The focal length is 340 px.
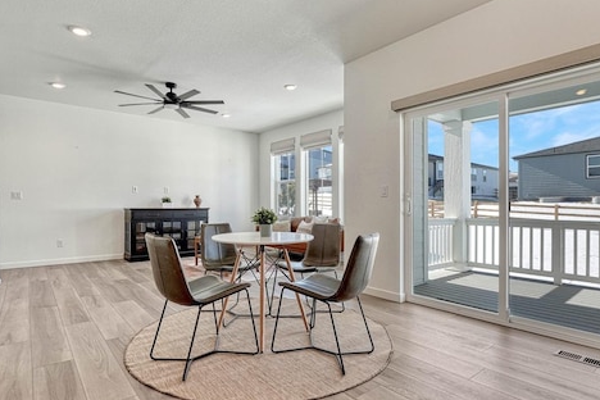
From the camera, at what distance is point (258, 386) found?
190 centimetres

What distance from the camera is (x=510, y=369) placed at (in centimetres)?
216

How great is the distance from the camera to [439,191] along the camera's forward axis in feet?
11.9

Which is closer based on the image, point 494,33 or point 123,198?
point 494,33

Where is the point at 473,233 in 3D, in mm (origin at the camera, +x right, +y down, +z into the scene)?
(1680, 334, 3444)

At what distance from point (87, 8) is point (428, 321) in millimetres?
3923

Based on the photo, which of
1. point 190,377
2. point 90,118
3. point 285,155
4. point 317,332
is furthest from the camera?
point 285,155

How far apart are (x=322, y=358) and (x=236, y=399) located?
27.3 inches

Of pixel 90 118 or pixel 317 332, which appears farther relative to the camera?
pixel 90 118

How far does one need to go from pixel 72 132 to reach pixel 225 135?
2896 mm

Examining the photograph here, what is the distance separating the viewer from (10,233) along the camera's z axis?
16.7ft

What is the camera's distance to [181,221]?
637cm

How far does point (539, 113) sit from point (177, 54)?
3520 millimetres

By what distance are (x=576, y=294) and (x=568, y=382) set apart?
1220mm

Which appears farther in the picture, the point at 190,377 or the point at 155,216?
the point at 155,216

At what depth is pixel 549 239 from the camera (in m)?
2.96

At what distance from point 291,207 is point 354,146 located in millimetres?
3457

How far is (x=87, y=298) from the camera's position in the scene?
3.58 m

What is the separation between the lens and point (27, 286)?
13.2ft

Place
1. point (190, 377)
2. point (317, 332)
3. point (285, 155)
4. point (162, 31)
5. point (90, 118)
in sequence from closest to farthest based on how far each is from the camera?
point (190, 377)
point (317, 332)
point (162, 31)
point (90, 118)
point (285, 155)

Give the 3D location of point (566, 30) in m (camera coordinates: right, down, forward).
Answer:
(1.89, -1.21, 2.57)

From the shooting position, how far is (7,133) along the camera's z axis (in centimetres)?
508

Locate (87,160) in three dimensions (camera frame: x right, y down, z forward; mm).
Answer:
(-3689, -674, 5788)
